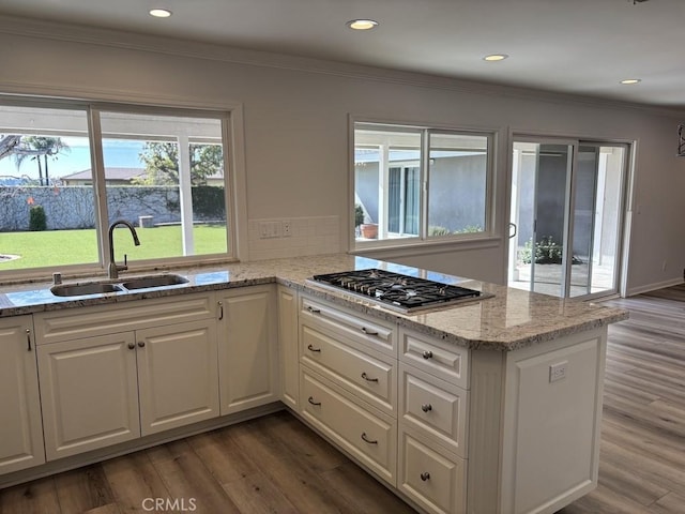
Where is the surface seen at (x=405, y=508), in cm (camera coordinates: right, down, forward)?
(29, 115, 225)

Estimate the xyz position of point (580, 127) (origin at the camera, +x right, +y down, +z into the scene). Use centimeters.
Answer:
(263, -142, 542)

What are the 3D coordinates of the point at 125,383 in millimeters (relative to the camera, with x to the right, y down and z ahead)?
(-1154, 675, 2615)

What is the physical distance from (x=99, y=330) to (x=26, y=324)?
32 cm

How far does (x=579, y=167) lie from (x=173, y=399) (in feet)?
16.5

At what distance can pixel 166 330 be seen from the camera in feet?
8.89

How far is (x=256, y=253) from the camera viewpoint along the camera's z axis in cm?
355

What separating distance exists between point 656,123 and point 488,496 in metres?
6.21

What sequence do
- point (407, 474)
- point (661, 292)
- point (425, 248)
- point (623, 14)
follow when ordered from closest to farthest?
point (407, 474) → point (623, 14) → point (425, 248) → point (661, 292)

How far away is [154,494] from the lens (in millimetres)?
2363

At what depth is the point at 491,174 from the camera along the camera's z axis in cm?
479

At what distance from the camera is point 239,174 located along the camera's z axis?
11.1 feet

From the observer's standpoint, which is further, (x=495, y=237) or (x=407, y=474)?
(x=495, y=237)

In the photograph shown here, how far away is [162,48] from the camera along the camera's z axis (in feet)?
9.91

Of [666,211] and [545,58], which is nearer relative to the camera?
[545,58]

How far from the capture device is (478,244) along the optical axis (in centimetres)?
479

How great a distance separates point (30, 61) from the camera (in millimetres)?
2699

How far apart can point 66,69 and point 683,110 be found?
705 centimetres

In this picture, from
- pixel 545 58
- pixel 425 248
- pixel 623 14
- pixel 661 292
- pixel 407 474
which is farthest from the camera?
pixel 661 292

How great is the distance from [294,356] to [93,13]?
2.15 metres

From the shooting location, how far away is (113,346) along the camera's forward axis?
2.56 m

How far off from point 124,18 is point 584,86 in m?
4.04

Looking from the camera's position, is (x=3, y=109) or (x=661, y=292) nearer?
(x=3, y=109)
